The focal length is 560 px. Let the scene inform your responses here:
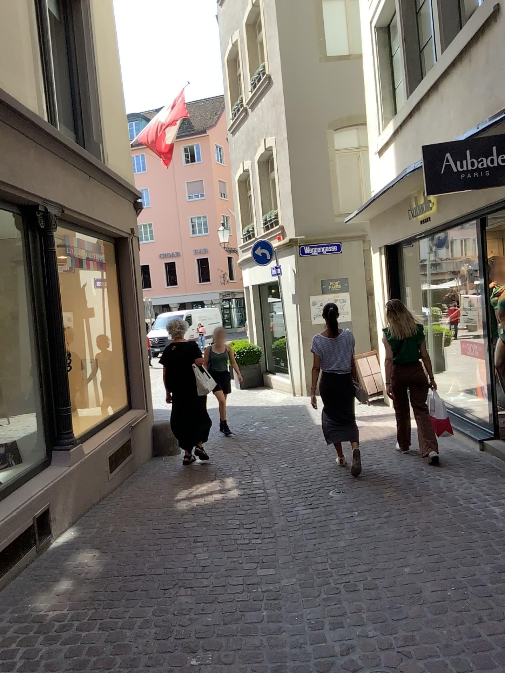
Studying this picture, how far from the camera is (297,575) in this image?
3.23 meters

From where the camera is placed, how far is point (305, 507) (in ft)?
14.6

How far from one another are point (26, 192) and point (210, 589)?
289 centimetres

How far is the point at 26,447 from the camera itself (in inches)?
175

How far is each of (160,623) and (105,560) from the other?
96 cm

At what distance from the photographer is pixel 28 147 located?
160 inches

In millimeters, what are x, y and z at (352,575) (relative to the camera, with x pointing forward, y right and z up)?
(3146, 557, -1358)

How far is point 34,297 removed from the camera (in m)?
4.45

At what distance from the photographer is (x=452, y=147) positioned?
13.5 ft

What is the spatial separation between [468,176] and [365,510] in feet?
8.52

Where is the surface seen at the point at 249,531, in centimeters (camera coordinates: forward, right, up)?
(402, -3, -141)

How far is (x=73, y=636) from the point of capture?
2.72 m

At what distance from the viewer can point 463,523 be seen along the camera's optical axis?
12.2ft

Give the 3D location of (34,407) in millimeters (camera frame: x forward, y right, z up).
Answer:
(4527, -1775, -591)

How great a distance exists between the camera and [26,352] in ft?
14.8

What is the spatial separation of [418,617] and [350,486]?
2226 millimetres
